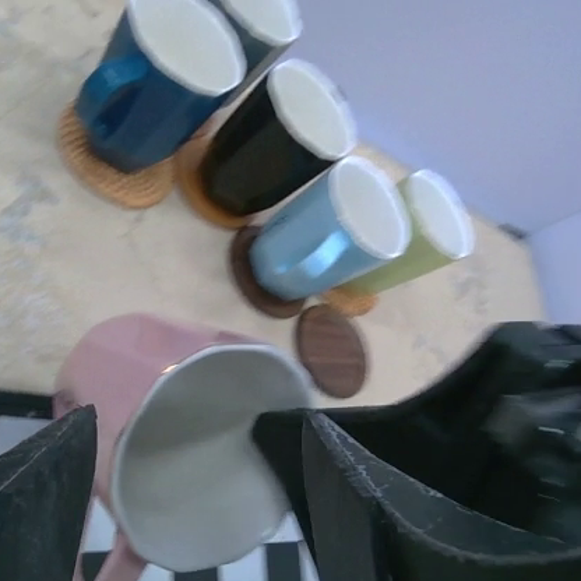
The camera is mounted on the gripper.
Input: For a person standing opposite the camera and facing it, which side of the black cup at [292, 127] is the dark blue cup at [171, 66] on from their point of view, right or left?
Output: right
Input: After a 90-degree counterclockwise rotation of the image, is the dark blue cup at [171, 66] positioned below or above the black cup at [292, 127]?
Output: below
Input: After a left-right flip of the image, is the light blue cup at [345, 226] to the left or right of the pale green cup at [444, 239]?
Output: right
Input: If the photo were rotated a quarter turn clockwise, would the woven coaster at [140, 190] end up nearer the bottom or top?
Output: top
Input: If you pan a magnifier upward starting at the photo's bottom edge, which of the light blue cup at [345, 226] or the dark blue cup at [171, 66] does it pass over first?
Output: the light blue cup
